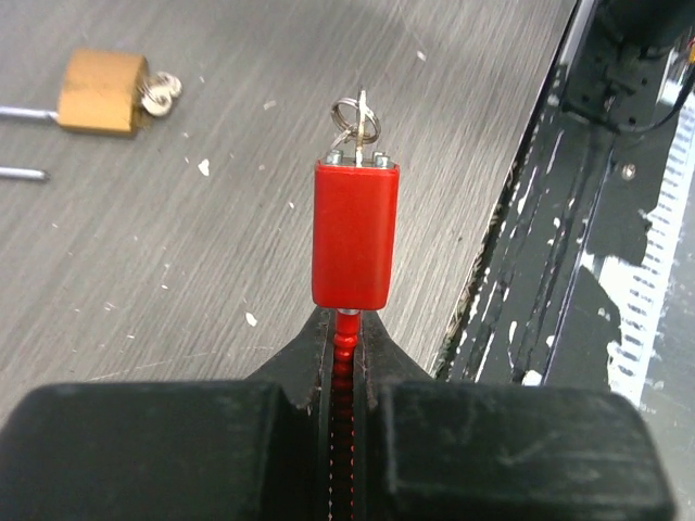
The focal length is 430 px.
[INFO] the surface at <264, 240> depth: 0.276 m
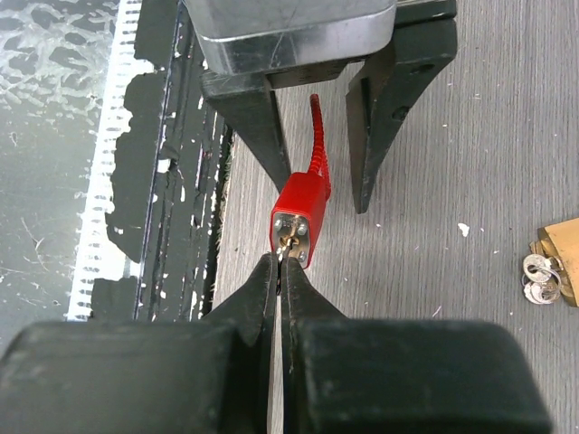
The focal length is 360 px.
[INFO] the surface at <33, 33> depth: 0.366 m
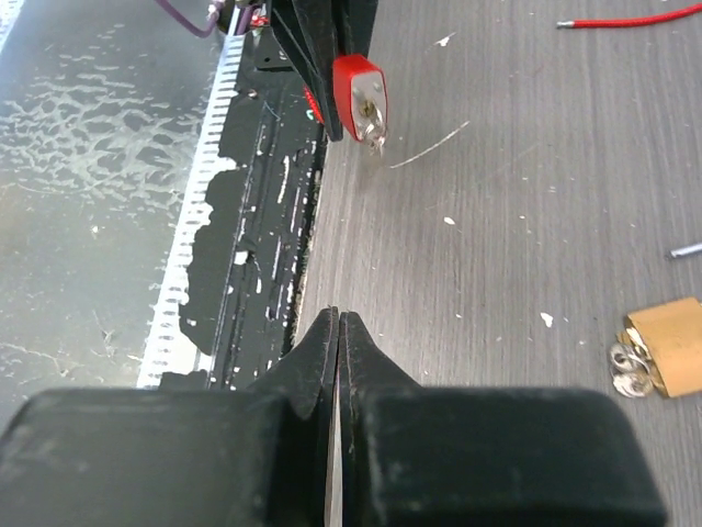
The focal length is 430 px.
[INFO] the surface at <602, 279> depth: 0.313 m
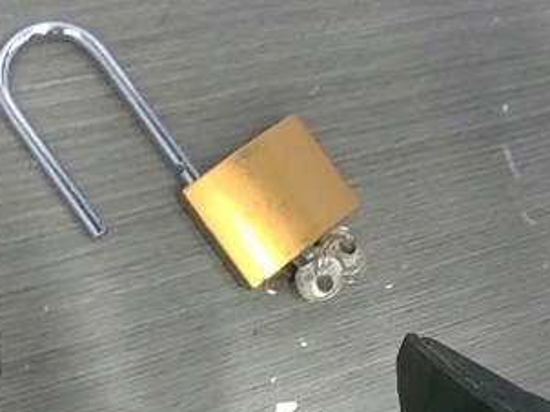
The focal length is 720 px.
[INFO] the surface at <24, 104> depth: 0.257 m
